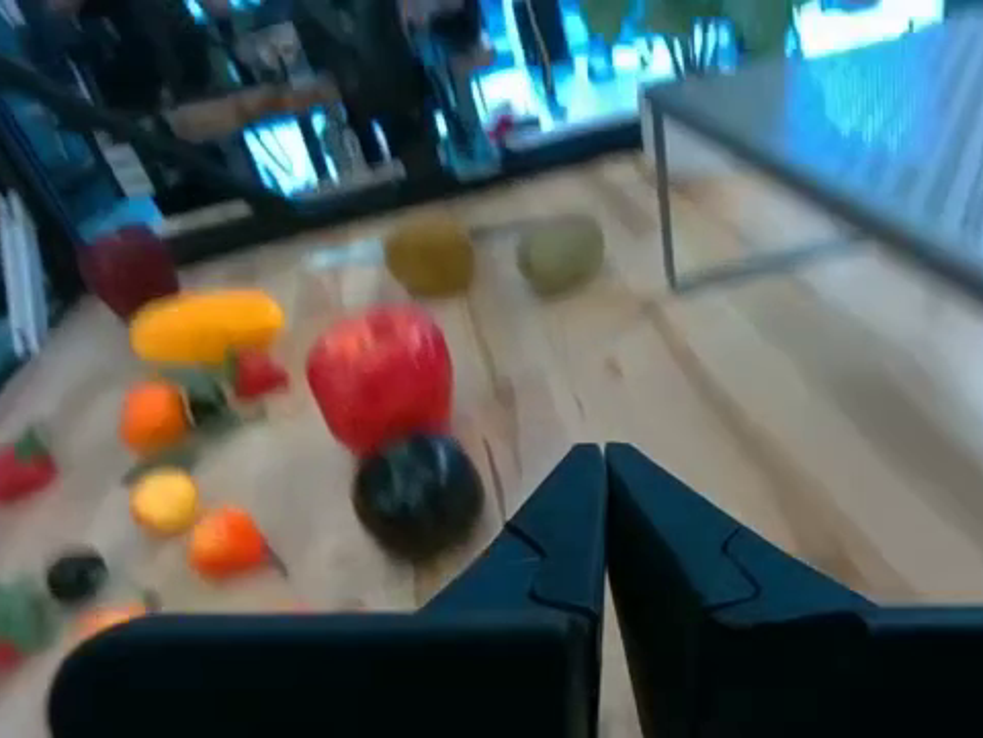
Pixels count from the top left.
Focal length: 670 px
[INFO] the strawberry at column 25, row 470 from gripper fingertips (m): 0.427
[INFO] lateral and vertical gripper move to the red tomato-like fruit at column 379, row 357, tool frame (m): 0.095 to the left and 0.055 down
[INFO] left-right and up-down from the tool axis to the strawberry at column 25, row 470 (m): 0.321 to the left and 0.138 down
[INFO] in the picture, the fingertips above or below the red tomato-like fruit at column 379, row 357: below
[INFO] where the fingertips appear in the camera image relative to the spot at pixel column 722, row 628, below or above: above
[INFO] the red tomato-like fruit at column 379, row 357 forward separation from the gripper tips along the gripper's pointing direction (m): 0.211
